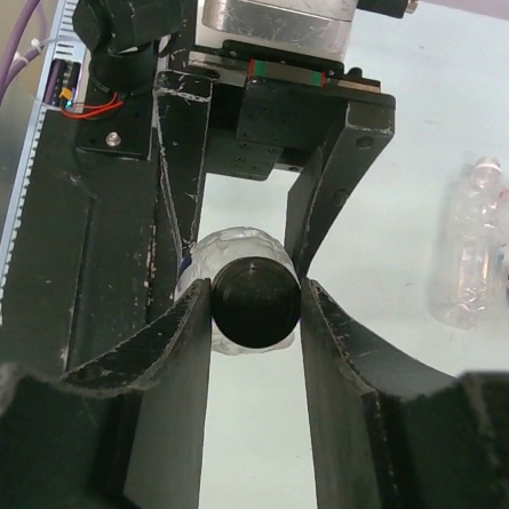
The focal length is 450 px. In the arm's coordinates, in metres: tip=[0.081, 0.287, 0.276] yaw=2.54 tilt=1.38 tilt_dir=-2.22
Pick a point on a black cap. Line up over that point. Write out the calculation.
Black cap: at (255, 301)
Spot straight below the gripper: (256, 287)
Error right in the image ~ -0.002 m
Error up in the image ~ -0.008 m
Image right, in the arm's axes = (cos(yaw), sin(yaw)) = (cos(2.54), sin(2.54)) = (-0.824, 0.566)
Image up, in the arm's axes = (-sin(yaw), cos(yaw)) = (-0.566, -0.824)
Move = error right * image right + error up * image up = -0.002 * (-0.824, 0.566) + (-0.008) * (-0.566, -0.824) = (0.006, 0.005) m
Target = tip + move = (0.081, 0.287) + (0.006, 0.005) = (0.087, 0.292) m
Distance to move = sqrt(0.006**2 + 0.005**2) = 0.008 m
Lined up before the move (within 0.02 m)? 0.008 < 0.02, so yes
